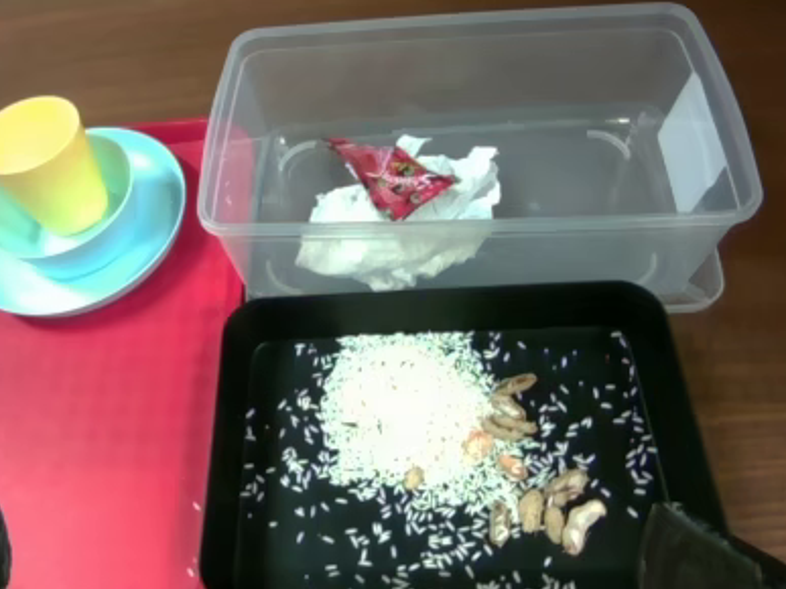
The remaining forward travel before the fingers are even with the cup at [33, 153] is 380 mm.
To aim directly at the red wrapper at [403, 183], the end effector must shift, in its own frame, down.
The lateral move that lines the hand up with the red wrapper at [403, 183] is 52 mm to the right.
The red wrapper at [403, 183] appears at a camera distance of 449 mm.
